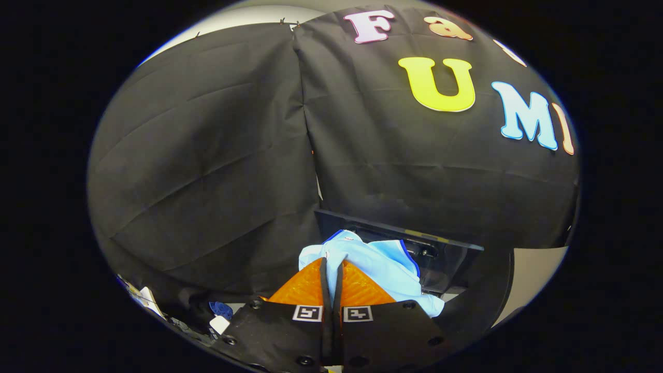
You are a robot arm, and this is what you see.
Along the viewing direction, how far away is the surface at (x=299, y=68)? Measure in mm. 611 millimeters
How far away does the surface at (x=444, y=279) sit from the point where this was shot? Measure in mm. 255 millimeters
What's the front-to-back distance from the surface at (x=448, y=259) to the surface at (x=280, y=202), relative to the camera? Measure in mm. 529 millimeters
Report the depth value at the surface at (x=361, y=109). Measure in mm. 647 millimeters
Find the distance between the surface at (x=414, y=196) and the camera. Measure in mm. 757 millimeters
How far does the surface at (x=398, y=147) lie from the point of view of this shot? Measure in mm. 686 millimeters
